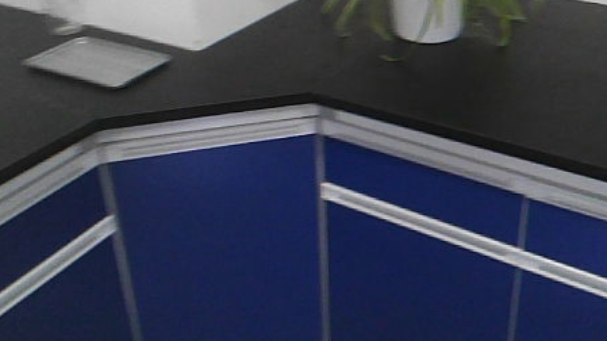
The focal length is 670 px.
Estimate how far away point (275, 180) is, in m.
1.274
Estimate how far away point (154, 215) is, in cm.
123.8
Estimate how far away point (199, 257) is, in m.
1.303
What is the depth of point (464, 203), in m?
1.146
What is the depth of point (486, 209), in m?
1.128
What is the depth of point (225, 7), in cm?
138.0
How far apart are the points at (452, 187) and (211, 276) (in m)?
0.535
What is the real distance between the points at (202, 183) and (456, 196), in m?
0.467
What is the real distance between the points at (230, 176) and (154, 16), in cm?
38.0
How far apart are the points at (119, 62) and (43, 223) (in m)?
0.346
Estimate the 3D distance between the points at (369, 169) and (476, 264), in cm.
25.5
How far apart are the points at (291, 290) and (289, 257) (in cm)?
8.9
